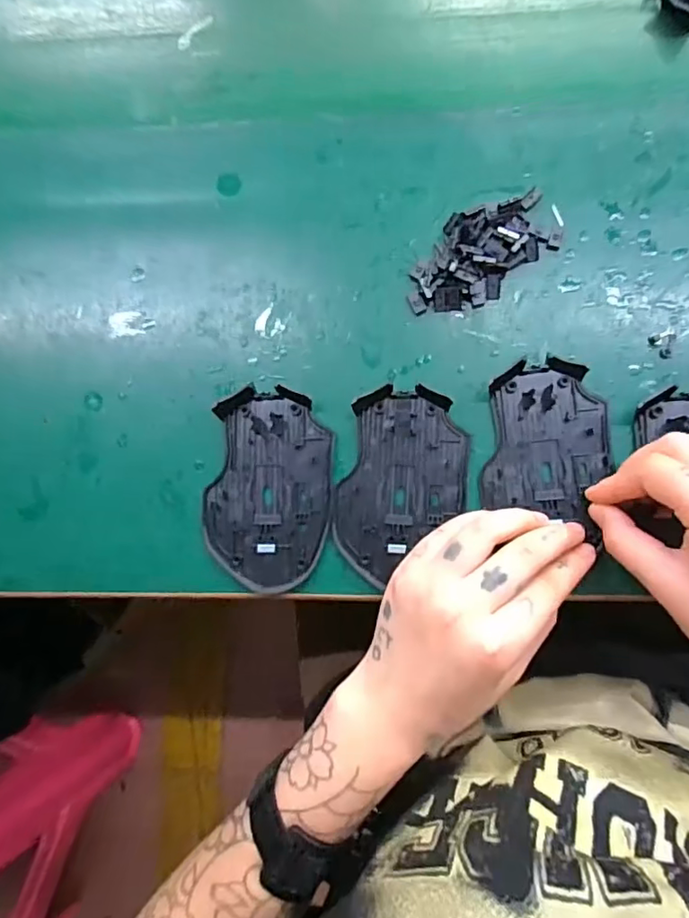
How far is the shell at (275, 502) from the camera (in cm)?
32.4
